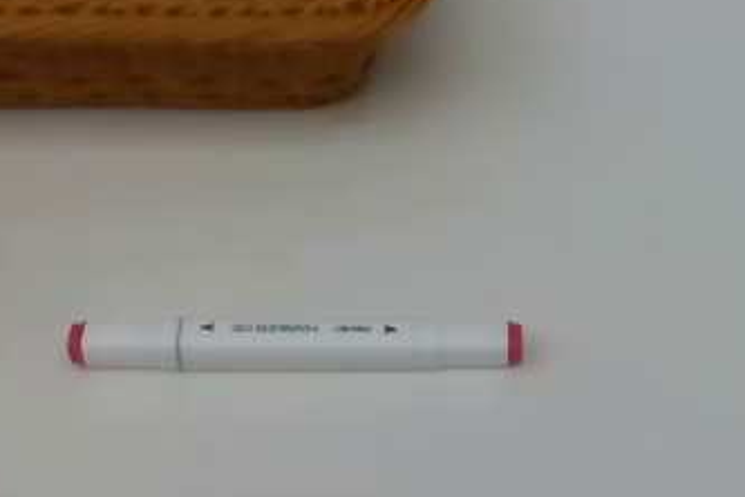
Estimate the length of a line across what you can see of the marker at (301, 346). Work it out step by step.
Actual size: about 15.3 cm
Edges: (68, 344), (524, 348)
Size in the image = sqrt((524 - 68)^2 + (348 - 344)^2) = 456 px
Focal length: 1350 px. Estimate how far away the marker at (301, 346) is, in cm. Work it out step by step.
Depth = focal length * actual size / size in the image = 1350 * 15.3 / 456 = 45.3 cm
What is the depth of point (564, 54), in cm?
58.2
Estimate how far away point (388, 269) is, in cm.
49.4
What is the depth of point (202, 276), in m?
0.489
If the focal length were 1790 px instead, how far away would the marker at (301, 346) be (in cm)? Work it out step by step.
Depth = focal length * actual size / size in the image = 1790 * 15.3 / 456 = 60.1 cm
